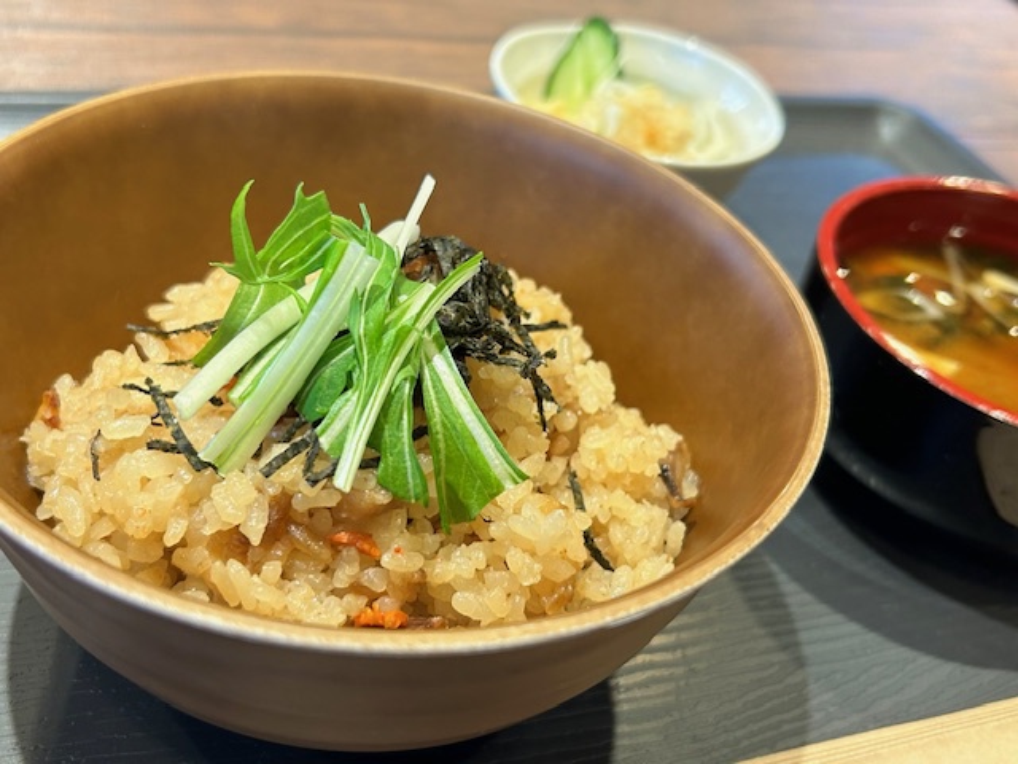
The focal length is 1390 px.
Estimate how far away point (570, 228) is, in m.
0.307
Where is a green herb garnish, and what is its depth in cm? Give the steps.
Location: (345, 360)
Endpoints: (231, 217), (485, 503)
Size in the image = √((485 − 231)² + (503 − 217)²) = 383 px
Real size ≈ 7.1 cm
Depth = focal length × real size / size in the image = 1390 × 7.1 / 383 = 25.8 cm
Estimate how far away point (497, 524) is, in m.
0.254
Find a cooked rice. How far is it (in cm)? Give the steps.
Location: (411, 541)
Endpoints: (29, 475), (683, 513)
Size in the image = √((683 − 29)² + (513 − 475)²) = 655 px
Real size ≈ 12.0 cm
Depth = focal length × real size / size in the image = 1390 × 12.0 / 655 = 25.5 cm
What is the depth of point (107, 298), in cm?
28.6
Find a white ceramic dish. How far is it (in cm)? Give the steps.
Location: (667, 72)
Endpoints: (501, 37), (784, 126)
Size in the image = √((784 − 501)² + (126 − 37)²) = 297 px
Real size ≈ 8.9 cm
Depth = focal length × real size / size in the image = 1390 × 8.9 / 297 = 41.7 cm
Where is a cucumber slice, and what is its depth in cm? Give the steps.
Location: (584, 64)
Endpoints: (559, 102), (610, 26)
Size in the image = √((610 − 559)² + (102 − 26)²) = 92 px
Real size ≈ 2.7 cm
Depth = focal length × real size / size in the image = 1390 × 2.7 / 92 = 40.8 cm
